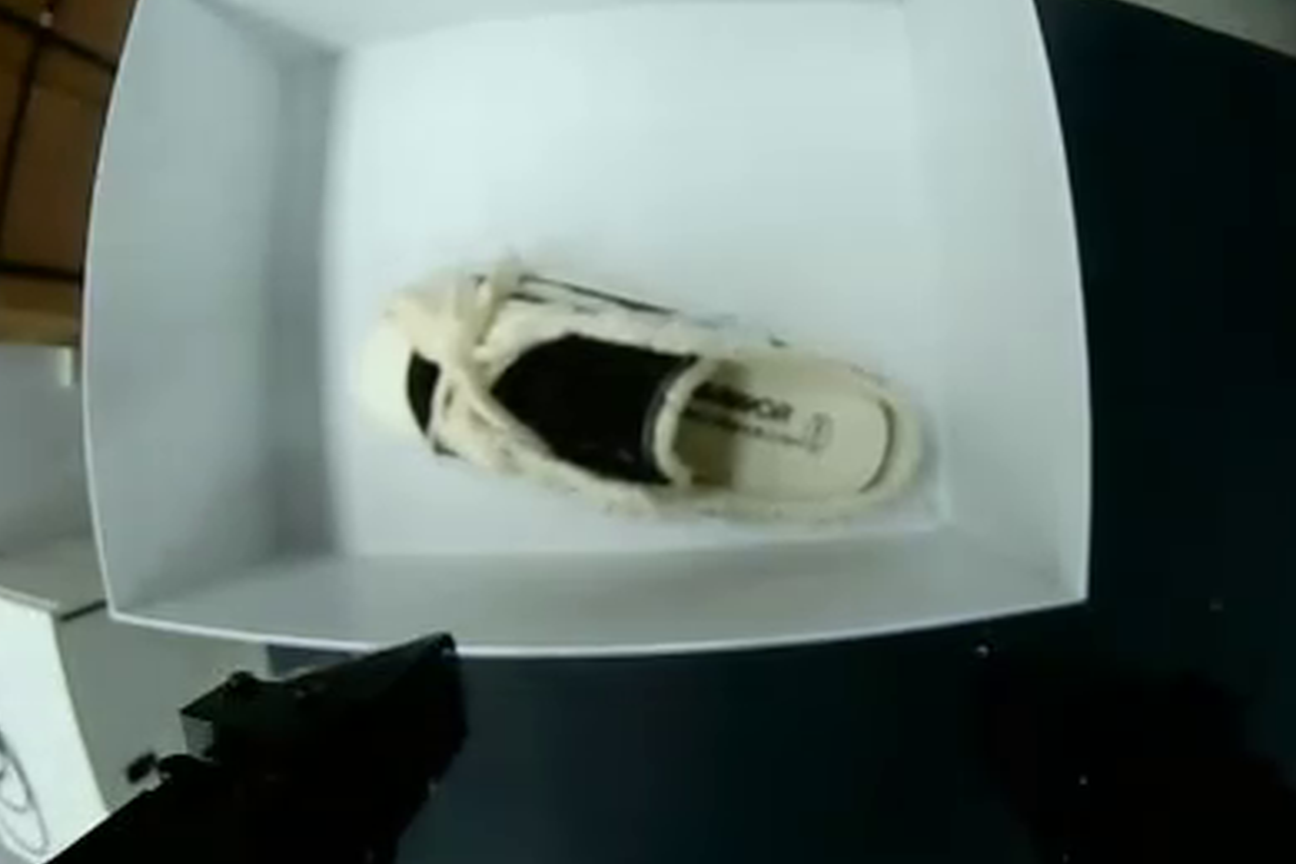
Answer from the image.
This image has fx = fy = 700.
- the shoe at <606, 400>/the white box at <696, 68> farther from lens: The white box.
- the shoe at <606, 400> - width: 3.2 inches.
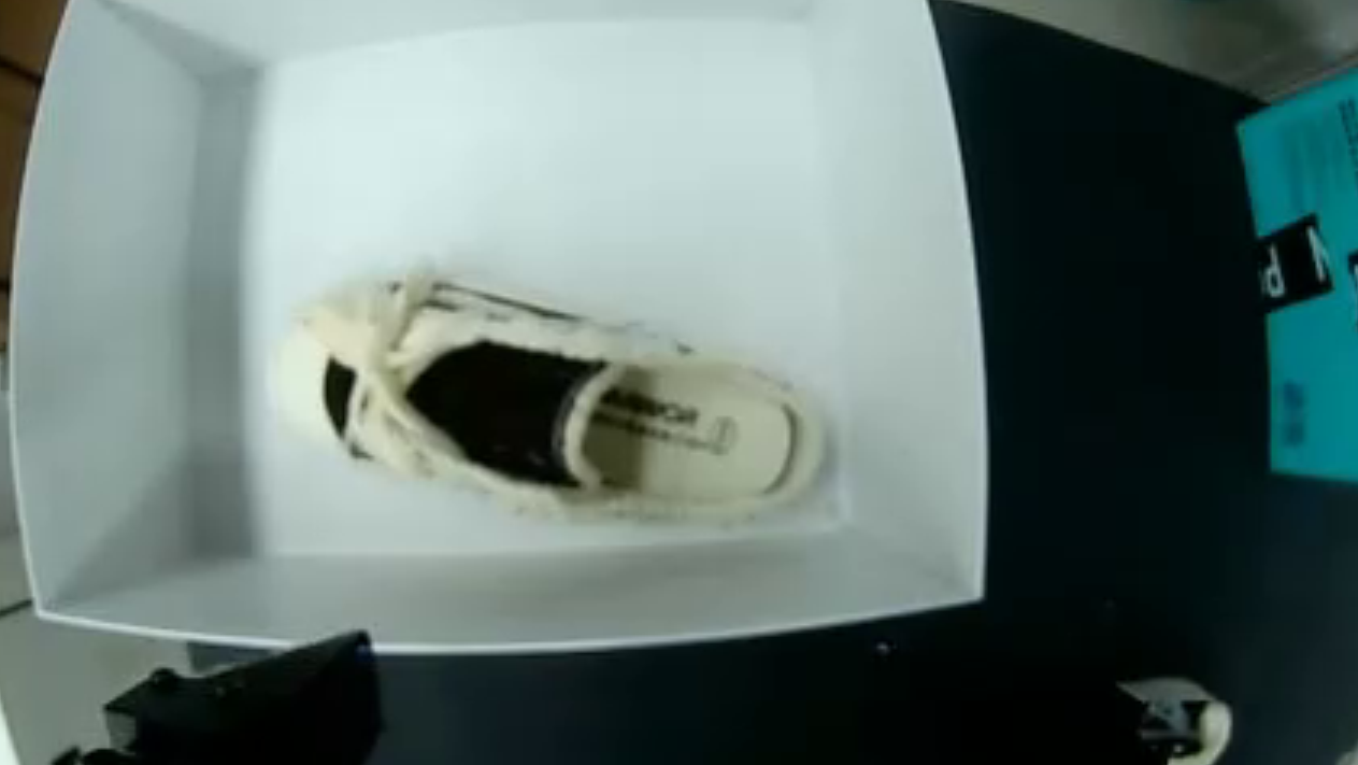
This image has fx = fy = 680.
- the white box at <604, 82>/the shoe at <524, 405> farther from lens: The white box.
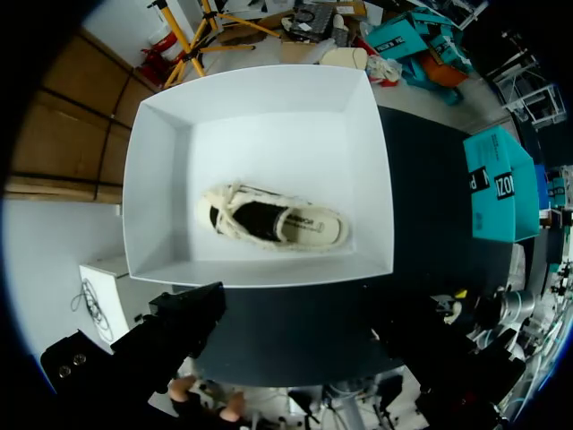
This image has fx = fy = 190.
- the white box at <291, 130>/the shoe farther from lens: The white box.
